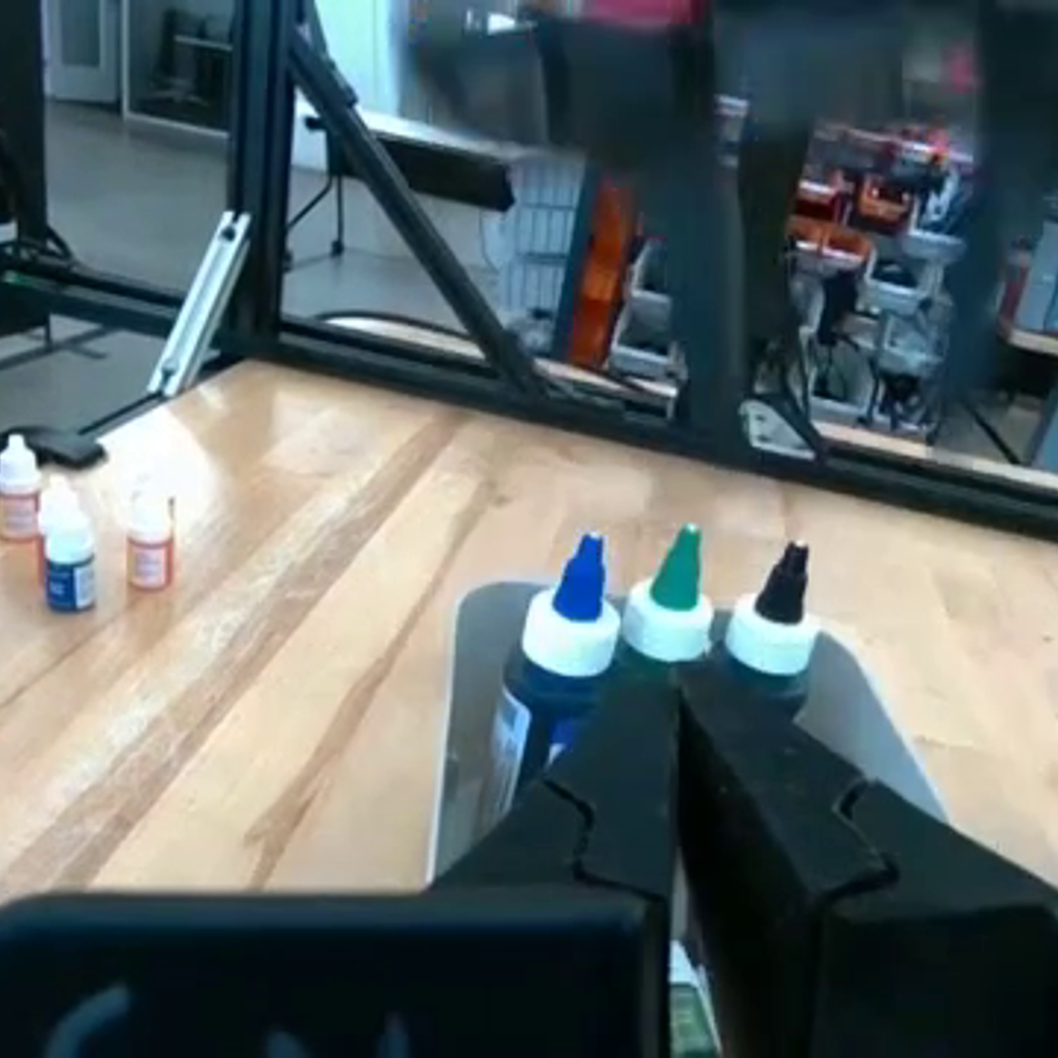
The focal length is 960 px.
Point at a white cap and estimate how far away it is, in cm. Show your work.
Pixel: (765, 645)
Opposite edges: (729, 622), (808, 654)
Apparent size = √((808 - 729)² + (654 - 622)²) = 85 px
True size ≈ 2.7 cm
Distance = focal length × true size / apparent size = 960 × 2.7 / 85 = 30.5 cm
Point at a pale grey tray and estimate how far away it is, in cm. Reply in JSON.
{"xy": [844, 718], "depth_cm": 31.6}
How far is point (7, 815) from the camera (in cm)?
29.9
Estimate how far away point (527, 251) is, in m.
2.712
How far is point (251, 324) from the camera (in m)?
0.722
